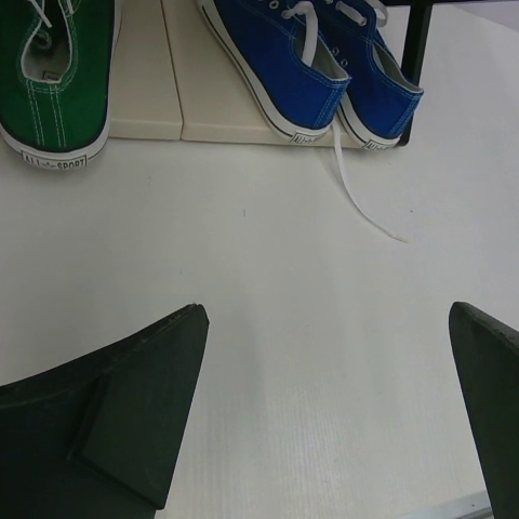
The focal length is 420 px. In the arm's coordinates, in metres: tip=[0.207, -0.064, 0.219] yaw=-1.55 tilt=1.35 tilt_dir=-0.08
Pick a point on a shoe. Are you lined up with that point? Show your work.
Shoe: pixel (54, 43)
Going straight down, the gripper lands at: (211, 396)
Gap right in the picture ≈ -0.150 m
Gap up in the picture ≈ 0.210 m
Picture right, in the arm's axes = (cos(yaw), sin(yaw)) = (cos(-1.55), sin(-1.55)) = (0.021, -1.000)
Picture up, in the arm's axes = (-sin(yaw), cos(yaw)) = (1.000, 0.021)
Move = gap right × picture right + gap up × picture up = -0.150 × (0.021, -1.000) + 0.210 × (1.000, 0.021) = (0.207, 0.154) m
Goal = tip + move = (0.207, -0.064) + (0.207, 0.154) = (0.414, 0.090) m
Length of the move = √(0.207² + 0.154²) = 0.258 m
Lined up (within 0.02 m)? 0.258 ≥ 0.02, so no
